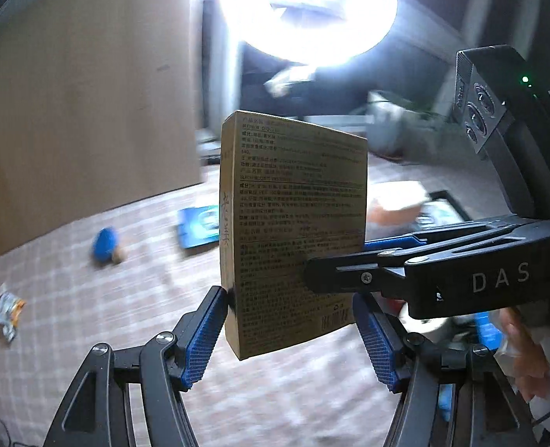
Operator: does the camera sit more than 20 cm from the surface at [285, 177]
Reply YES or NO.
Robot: NO.
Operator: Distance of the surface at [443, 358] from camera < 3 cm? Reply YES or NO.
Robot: NO.
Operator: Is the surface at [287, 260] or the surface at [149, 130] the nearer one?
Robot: The surface at [287, 260].
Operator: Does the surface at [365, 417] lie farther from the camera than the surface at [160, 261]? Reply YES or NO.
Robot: NO.
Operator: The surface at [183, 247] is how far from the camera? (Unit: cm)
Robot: 28.8 cm.
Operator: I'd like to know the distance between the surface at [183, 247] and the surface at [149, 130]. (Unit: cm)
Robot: 18.9 cm.
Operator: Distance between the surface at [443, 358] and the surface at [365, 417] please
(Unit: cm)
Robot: 19.0 cm.
